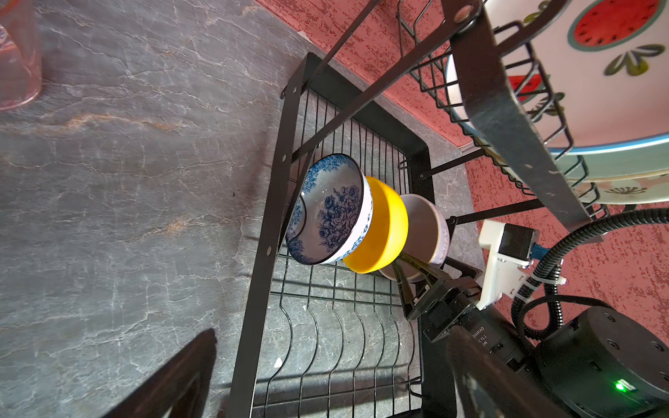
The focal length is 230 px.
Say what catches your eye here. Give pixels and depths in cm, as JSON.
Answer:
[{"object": "lavender bowl", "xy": [424, 229], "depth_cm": 30.6}]

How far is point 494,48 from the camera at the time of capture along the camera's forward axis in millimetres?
102

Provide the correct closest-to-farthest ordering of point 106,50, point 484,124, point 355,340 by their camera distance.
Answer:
point 484,124 < point 106,50 < point 355,340

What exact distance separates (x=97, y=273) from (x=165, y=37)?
0.245 m

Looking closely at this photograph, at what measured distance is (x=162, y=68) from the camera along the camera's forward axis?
0.257 meters

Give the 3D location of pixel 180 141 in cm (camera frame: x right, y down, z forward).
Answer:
(-16.0, -6.5, 24.9)

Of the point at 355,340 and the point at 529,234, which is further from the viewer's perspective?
the point at 355,340

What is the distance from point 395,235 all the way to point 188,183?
0.732ft

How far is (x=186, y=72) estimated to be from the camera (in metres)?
0.272

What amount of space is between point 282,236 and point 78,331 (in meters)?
0.159

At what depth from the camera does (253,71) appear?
1.086 feet

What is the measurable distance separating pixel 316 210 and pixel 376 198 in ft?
0.260

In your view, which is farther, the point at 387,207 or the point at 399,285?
the point at 399,285

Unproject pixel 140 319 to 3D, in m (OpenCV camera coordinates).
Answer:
(-0.159, 0.087, 0.195)

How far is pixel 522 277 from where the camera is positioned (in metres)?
0.233

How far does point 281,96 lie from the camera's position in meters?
0.347

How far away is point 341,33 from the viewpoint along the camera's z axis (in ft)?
1.466

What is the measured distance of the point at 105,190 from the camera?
202 millimetres
